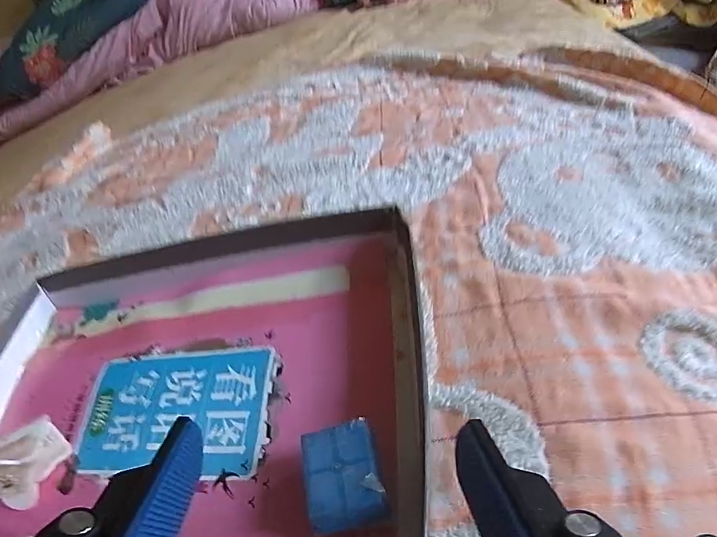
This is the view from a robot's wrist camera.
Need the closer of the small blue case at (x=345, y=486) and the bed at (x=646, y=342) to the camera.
the small blue case
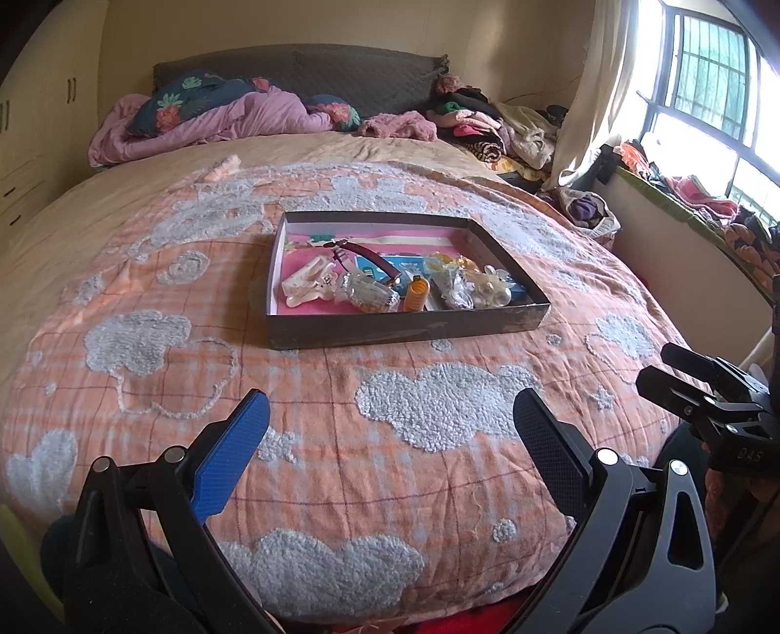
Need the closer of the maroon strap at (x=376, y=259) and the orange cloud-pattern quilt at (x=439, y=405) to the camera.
the orange cloud-pattern quilt
